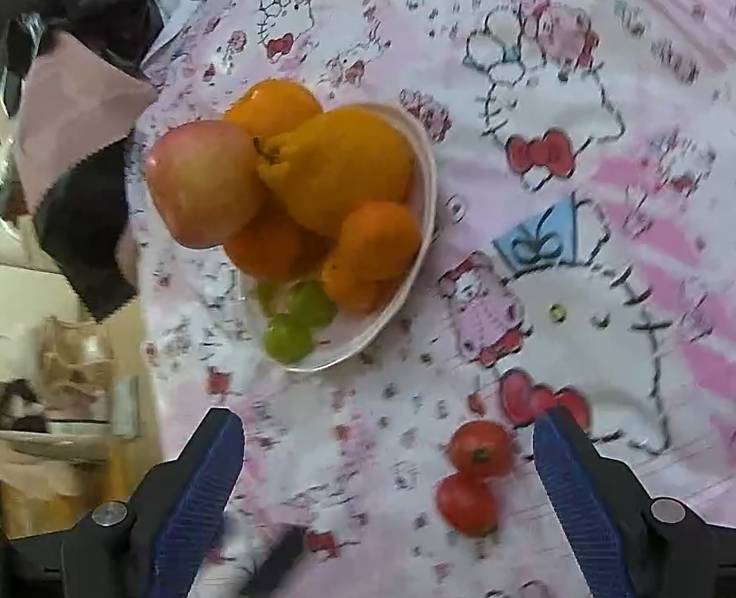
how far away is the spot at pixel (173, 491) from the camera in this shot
It's 8.4 centimetres away.

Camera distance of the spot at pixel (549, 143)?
It's roughly 25.1 centimetres from the lens.

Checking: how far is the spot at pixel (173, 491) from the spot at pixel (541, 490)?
~19.0 centimetres

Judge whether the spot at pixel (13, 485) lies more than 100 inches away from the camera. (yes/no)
no

